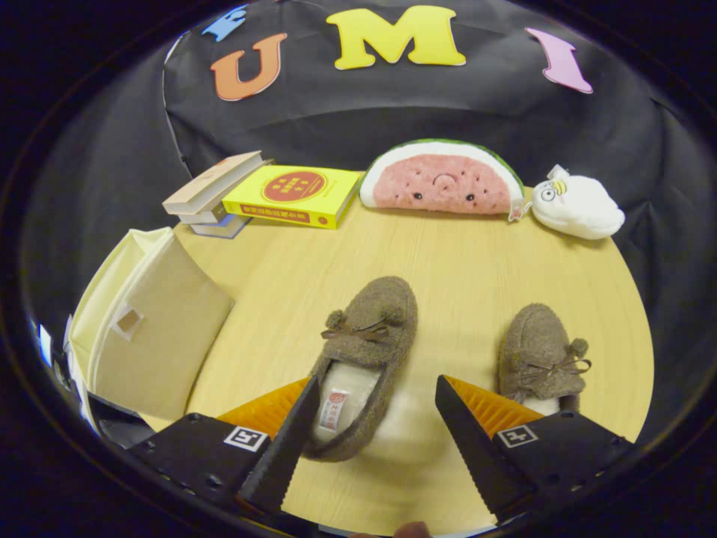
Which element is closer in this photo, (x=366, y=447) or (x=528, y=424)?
(x=528, y=424)

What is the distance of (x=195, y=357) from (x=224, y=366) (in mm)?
49

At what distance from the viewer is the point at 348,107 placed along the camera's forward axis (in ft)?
1.75

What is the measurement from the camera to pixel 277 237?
0.44m

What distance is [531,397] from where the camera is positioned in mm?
136

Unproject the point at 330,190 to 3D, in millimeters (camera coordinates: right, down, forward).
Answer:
(-57, -175, 445)

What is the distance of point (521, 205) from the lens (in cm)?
35.4

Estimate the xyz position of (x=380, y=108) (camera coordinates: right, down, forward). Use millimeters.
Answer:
(44, -505, 515)

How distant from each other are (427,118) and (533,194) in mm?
369

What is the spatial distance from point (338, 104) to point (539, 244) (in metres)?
0.65

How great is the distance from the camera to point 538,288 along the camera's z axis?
27.1 centimetres

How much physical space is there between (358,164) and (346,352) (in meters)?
0.66

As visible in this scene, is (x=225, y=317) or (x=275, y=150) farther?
(x=275, y=150)

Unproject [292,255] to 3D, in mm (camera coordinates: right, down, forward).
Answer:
(-111, -25, 393)

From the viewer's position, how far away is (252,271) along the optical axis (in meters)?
0.38

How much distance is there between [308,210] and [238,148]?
2.005ft

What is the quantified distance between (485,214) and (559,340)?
318mm

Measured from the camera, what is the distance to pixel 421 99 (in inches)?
18.20

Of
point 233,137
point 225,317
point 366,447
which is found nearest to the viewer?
point 366,447

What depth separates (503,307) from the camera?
261 millimetres

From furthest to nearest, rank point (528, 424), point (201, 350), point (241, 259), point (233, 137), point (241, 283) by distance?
point (233, 137), point (241, 259), point (241, 283), point (201, 350), point (528, 424)

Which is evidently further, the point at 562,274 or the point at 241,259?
the point at 241,259

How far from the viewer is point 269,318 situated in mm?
299
